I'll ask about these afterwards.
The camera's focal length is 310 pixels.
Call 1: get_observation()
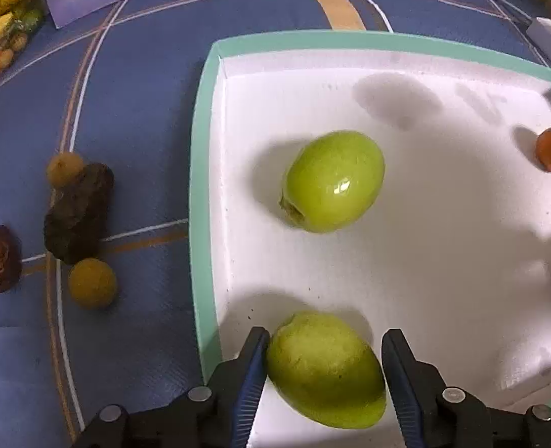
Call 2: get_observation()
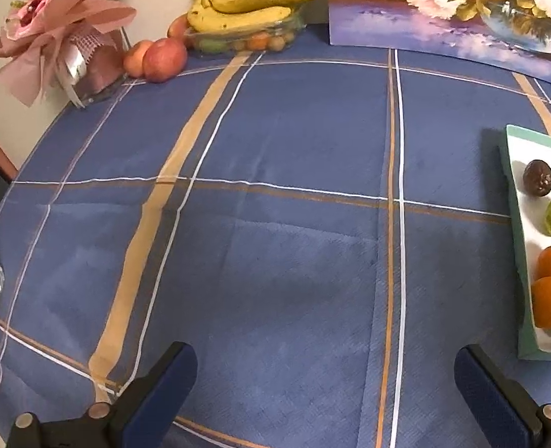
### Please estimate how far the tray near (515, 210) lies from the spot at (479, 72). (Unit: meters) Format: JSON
{"estimate_m": 0.265}

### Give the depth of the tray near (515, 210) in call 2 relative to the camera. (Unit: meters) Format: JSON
{"estimate_m": 0.201}

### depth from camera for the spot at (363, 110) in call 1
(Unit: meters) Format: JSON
{"estimate_m": 0.169}

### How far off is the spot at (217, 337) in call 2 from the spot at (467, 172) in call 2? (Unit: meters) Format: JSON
{"estimate_m": 0.263}

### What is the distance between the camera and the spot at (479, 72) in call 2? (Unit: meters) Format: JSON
{"estimate_m": 0.336}

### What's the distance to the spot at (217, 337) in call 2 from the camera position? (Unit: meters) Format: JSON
{"estimate_m": 0.215}

